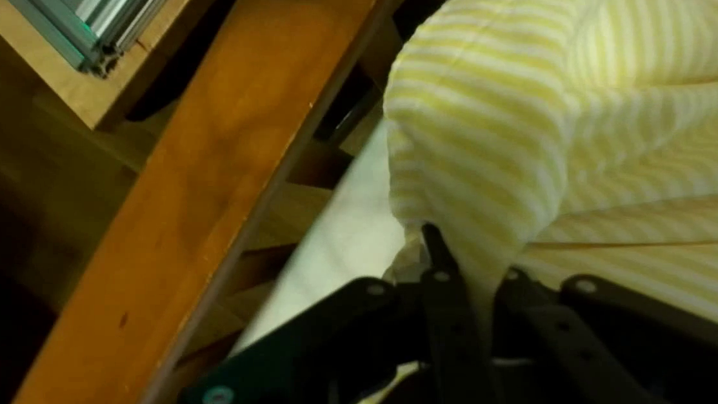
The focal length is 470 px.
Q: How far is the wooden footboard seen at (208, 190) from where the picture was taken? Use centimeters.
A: 23.9
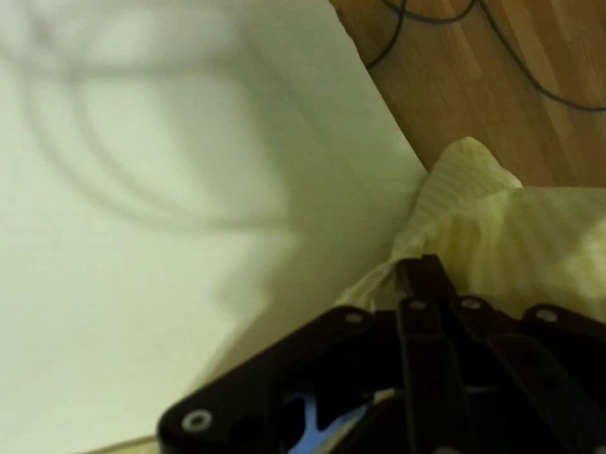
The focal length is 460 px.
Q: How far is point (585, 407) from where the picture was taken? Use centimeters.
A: 7.7
